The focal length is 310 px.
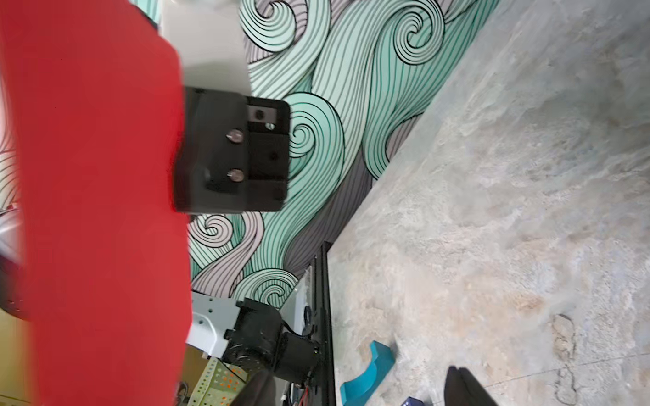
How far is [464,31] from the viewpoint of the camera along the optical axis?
61.1cm

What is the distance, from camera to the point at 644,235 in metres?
0.18

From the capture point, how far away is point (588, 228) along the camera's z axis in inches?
8.56

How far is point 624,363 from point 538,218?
0.12 m

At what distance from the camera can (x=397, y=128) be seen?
0.68 m

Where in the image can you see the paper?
[97,225]

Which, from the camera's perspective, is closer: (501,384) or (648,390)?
(648,390)

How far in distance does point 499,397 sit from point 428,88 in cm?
57.5

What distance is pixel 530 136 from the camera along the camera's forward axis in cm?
31.4

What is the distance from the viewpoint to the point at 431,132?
53.7 cm

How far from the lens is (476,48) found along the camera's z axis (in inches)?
20.76

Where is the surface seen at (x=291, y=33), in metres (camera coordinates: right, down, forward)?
(-0.059, -0.302, 0.609)

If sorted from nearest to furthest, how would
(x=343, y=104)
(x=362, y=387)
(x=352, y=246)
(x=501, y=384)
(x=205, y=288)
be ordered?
(x=501, y=384), (x=362, y=387), (x=352, y=246), (x=343, y=104), (x=205, y=288)

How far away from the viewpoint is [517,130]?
0.34 meters

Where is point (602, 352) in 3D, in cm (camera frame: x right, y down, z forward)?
(17.6, 8.8, 17.6)

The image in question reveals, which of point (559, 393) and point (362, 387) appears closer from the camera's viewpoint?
point (559, 393)

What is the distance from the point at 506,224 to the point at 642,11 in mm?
215

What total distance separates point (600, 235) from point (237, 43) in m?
0.28
